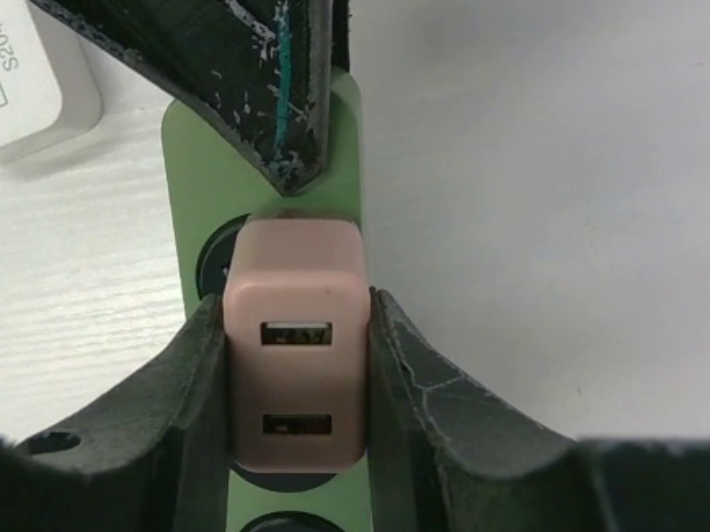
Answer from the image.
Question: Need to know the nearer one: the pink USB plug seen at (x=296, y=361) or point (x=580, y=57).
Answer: pink USB plug seen at (x=296, y=361)

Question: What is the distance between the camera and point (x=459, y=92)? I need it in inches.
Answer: 9.3

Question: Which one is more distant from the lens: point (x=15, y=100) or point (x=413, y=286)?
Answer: point (x=413, y=286)

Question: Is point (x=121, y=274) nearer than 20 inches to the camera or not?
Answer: yes

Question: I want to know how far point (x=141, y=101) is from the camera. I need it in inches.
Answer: 9.3

